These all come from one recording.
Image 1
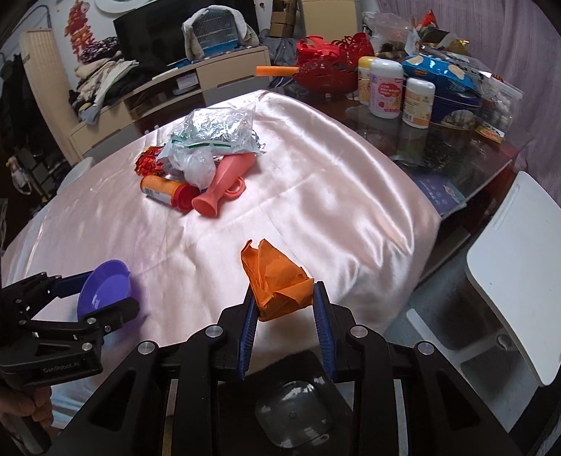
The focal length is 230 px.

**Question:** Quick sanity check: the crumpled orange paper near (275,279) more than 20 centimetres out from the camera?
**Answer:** No.

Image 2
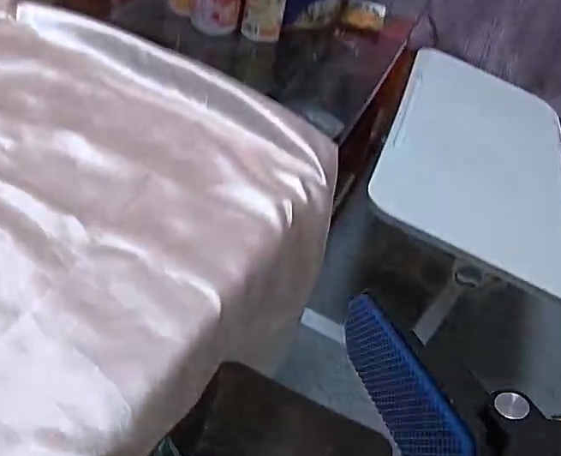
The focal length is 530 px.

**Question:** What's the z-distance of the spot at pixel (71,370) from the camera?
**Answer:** Approx. 28.1 centimetres.

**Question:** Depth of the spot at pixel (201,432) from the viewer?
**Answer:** Approx. 56.5 centimetres.

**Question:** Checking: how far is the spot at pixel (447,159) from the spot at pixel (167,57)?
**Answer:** Approx. 46.6 centimetres.

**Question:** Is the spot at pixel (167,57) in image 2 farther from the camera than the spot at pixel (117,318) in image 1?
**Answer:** Yes.

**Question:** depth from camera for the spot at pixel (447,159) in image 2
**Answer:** Approx. 77.7 centimetres.

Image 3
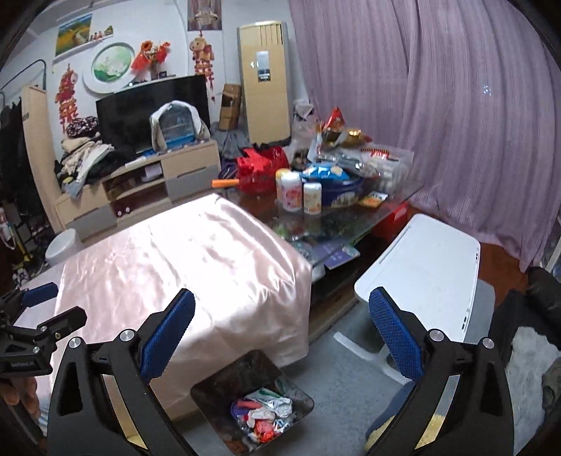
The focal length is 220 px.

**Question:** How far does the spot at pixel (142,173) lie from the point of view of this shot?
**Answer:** Approx. 146.9 centimetres.

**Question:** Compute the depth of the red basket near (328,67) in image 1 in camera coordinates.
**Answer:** Approx. 35.5 centimetres.

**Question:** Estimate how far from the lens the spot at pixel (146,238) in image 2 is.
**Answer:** Approx. 36.7 centimetres.

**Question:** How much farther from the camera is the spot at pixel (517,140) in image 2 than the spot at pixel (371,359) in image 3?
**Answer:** 33.1 centimetres.

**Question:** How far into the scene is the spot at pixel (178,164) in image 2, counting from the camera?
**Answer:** Approx. 43.0 centimetres.

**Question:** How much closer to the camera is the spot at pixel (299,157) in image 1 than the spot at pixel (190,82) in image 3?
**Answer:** 132.2 centimetres.

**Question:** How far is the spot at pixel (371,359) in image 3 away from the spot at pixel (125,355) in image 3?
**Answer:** Approx. 70.8 centimetres.

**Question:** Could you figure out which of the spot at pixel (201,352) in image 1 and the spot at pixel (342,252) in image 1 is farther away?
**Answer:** The spot at pixel (342,252) in image 1.

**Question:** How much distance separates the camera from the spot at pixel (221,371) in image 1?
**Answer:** Approx. 6.1 centimetres.

